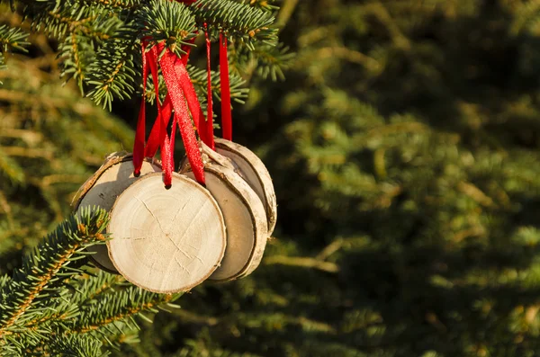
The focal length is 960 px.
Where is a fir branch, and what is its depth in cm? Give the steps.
Location: (120, 308)
Endpoints: (73, 326), (181, 294)
Span in the image = √((181 - 73)² + (326 - 294)²) = 113 px
Real span ≈ 7.4 cm
Depth = focal length · real span / span in the image = 960 · 7.4 / 113 = 62.9 cm
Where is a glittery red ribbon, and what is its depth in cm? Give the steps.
Location: (164, 115)
Endpoints: (162, 43), (169, 185)
Span in the image = √((169 - 162)² + (185 - 43)²) = 142 px
Real span ≈ 8.5 cm
Depth = focal length · real span / span in the image = 960 · 8.5 / 142 = 57.5 cm
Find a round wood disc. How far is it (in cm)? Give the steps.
Location: (109, 193)
Endpoints: (91, 259), (121, 153)
Span in the image = √((121 - 91)² + (259 - 153)²) = 110 px
Real span ≈ 6.7 cm
Depth = focal length · real span / span in the image = 960 · 6.7 / 110 = 58.5 cm
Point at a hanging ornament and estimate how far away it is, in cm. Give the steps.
Location: (235, 217)
Endpoints: (204, 145), (249, 272)
Span in the image = √((249 - 204)² + (272 - 145)²) = 135 px
Real span ≈ 8.0 cm
Depth = focal length · real span / span in the image = 960 · 8.0 / 135 = 56.9 cm
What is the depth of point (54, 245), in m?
0.56
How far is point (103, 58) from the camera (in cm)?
58.1
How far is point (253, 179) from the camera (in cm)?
60.0
